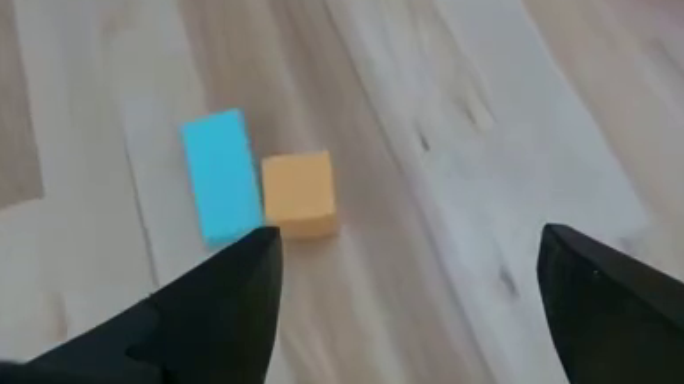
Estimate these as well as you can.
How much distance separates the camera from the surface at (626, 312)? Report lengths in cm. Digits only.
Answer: 7.6
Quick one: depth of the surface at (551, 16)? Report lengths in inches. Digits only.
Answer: 11.5
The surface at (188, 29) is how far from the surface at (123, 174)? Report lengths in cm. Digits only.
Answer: 8.6
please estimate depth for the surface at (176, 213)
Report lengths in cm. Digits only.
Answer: 27.2
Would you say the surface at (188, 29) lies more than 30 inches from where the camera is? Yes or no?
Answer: No.
